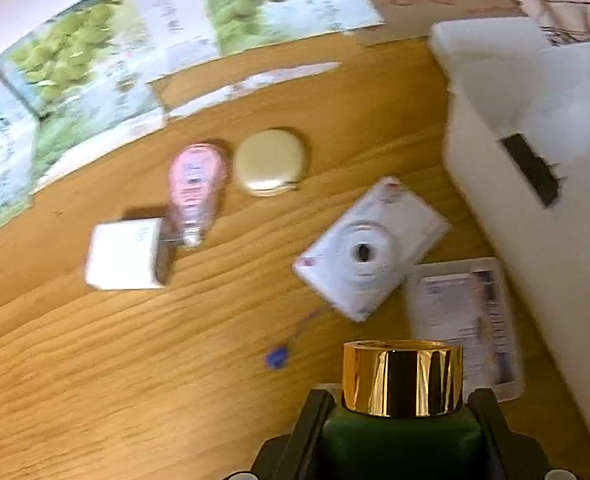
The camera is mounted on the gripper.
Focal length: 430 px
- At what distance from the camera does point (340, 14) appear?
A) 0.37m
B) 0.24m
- A
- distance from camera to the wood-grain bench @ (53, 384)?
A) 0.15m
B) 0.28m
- B
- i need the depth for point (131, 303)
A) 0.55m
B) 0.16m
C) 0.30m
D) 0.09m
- C
